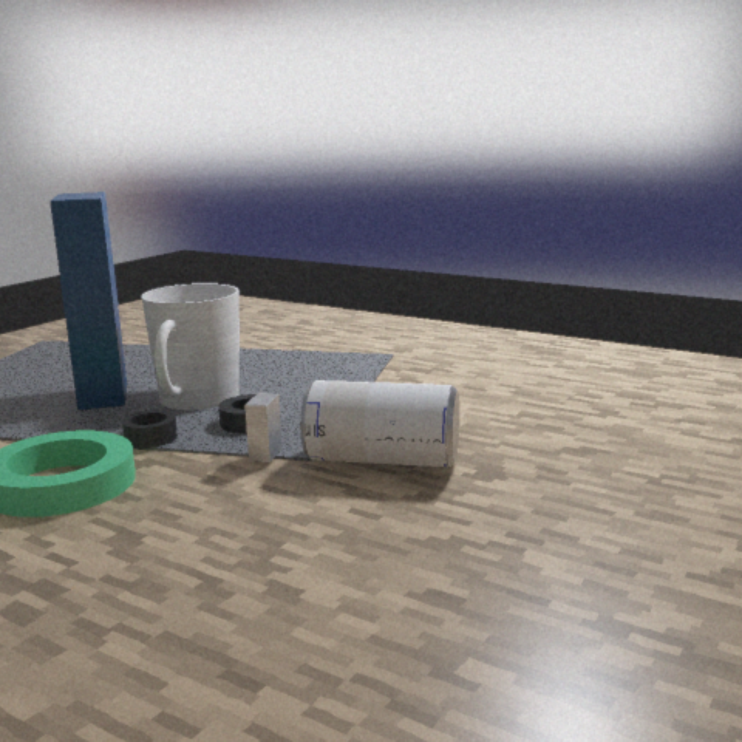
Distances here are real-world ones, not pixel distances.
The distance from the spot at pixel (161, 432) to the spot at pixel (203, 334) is 11.4 centimeters.
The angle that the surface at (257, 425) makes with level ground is 90°.
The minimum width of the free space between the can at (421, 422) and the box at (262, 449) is 3.0 centimeters.
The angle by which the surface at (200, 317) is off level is 87°.
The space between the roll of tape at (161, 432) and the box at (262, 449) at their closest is 8.4 centimeters.
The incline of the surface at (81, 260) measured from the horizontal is 90°.
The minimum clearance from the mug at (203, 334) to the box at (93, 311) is 2.7 centimeters.
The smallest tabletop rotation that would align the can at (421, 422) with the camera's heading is 78°.
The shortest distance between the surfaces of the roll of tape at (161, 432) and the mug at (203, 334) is 1.9 centimeters.
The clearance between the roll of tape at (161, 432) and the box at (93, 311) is 8.0 centimeters.
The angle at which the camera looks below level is 17°.
